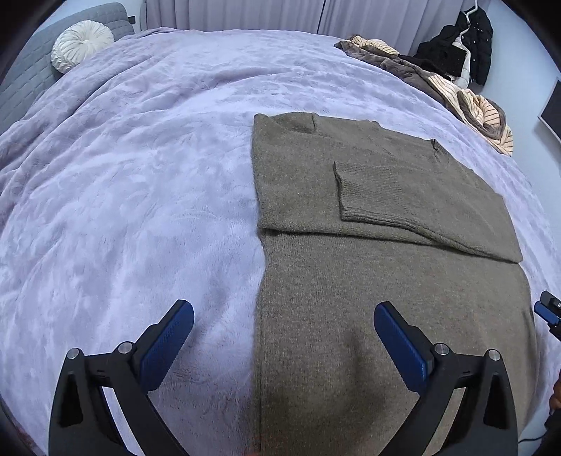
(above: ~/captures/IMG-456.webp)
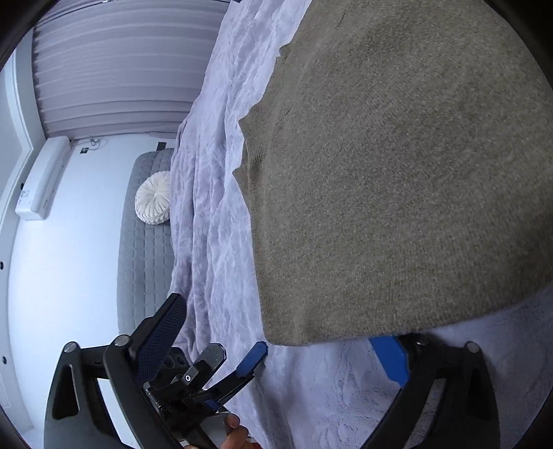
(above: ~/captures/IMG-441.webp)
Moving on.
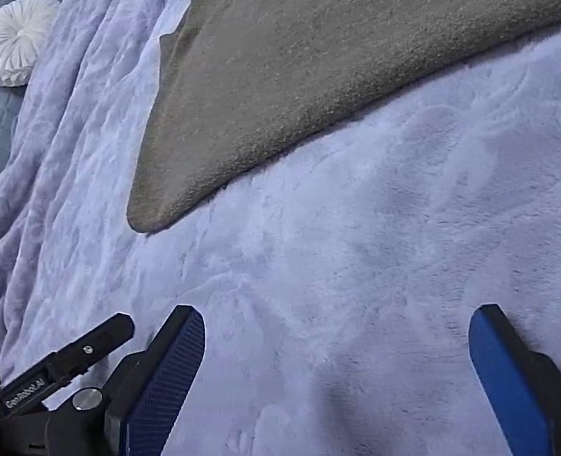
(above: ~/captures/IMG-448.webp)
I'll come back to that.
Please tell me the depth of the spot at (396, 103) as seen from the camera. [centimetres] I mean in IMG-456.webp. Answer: approx. 35.2 centimetres
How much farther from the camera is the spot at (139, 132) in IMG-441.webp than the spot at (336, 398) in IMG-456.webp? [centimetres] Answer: 162.0 centimetres
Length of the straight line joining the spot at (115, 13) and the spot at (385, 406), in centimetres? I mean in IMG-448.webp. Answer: approx. 95.4 centimetres
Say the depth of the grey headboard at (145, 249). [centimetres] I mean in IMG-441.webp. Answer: approx. 112.9 centimetres
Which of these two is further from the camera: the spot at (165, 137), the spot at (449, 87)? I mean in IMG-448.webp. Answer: the spot at (165, 137)
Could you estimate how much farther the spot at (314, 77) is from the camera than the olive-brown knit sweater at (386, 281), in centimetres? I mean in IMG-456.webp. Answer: approx. 18.4 centimetres
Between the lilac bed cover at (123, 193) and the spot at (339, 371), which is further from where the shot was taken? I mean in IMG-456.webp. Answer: the lilac bed cover at (123, 193)
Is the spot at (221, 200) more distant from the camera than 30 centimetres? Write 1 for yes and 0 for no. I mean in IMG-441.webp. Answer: 1
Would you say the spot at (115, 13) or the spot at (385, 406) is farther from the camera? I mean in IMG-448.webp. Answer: the spot at (115, 13)
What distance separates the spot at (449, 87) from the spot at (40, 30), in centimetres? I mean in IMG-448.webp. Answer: approx. 143.0 centimetres
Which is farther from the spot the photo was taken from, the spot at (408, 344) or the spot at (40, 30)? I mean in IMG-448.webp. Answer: the spot at (40, 30)
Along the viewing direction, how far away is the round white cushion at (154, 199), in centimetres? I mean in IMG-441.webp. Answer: approx. 115.3 centimetres
